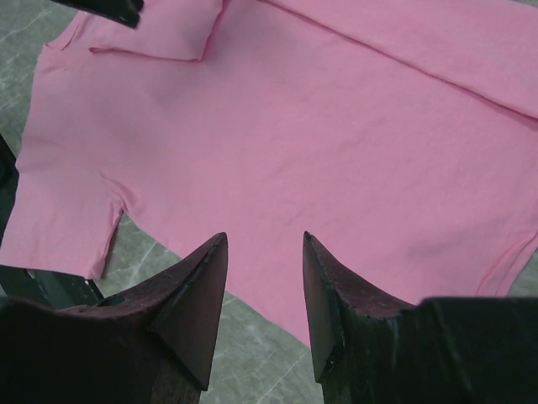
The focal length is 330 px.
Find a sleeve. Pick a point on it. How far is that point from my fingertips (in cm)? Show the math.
Where the fingertips would meet: at (263, 241), depth ≈ 14.9 cm
Sleeve: at (64, 218), depth ≈ 43.9 cm
Forward = object depth − fingertip depth = 43.9 − 14.9 = 29.0 cm
Right of the fingertips ≈ -27.8 cm
Down from the fingertips ≈ 0.6 cm
Total distance = √(forward² + right² + down²) = √(29.0² + (-27.8)² + 0.6²) = 40.2 cm
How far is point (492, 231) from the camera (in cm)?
28.9
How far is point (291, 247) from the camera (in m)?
0.342
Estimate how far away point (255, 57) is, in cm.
37.5
